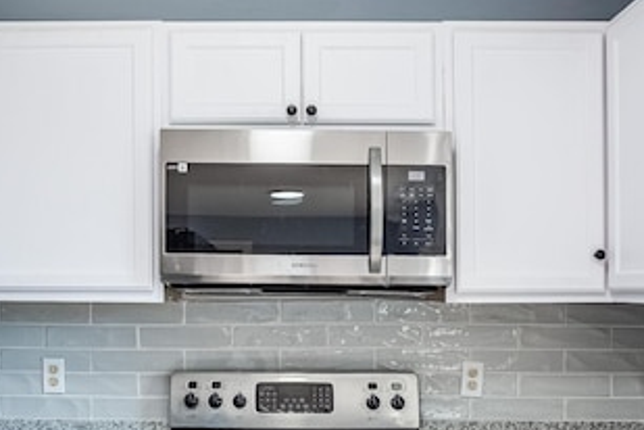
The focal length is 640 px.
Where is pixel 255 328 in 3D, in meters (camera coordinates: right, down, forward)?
(-0.22, 0.36, 2.00)

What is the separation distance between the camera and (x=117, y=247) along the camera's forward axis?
171 cm

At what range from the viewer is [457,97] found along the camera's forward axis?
179 centimetres

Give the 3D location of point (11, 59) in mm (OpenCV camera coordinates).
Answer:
(-845, -416, 1738)

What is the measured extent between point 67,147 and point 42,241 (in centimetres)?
26

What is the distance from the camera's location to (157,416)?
196 centimetres

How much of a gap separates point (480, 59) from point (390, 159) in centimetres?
39

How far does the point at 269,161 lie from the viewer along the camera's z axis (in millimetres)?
1673

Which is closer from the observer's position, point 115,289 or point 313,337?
point 115,289

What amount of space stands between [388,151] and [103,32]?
0.83 m

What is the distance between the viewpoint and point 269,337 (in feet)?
6.57

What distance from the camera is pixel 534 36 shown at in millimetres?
1812

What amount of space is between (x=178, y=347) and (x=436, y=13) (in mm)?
1331

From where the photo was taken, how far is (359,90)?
1782 millimetres

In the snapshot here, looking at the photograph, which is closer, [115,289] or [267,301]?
[115,289]

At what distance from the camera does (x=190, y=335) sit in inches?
78.5

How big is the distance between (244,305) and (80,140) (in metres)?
0.69

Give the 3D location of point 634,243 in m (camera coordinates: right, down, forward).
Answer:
(0.78, 0.08, 1.66)

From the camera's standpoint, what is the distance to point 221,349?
199cm

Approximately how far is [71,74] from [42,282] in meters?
0.57
